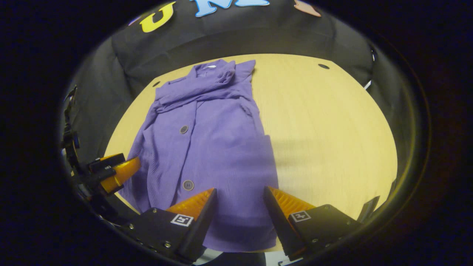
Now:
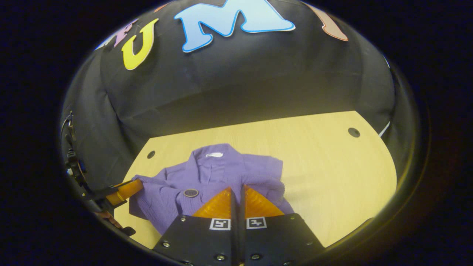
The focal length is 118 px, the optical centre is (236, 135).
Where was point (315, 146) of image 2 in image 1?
[283, 65]
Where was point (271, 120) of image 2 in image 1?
[254, 55]
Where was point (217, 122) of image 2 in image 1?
[213, 57]
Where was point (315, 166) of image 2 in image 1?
[280, 71]
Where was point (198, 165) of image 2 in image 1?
[197, 74]
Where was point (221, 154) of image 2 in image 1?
[215, 66]
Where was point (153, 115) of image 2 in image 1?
[162, 58]
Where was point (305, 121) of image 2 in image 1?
[280, 57]
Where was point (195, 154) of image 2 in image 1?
[196, 67]
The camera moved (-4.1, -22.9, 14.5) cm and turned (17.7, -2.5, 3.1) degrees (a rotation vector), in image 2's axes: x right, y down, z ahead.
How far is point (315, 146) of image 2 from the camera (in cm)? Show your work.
Same point in image 1: (283, 65)
Lens distortion: too large to triangulate
Depth by eye ≈ 28.4 cm
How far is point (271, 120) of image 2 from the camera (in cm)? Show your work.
Same point in image 1: (254, 55)
Lens distortion: too large to triangulate
Depth by eye ≈ 42.3 cm
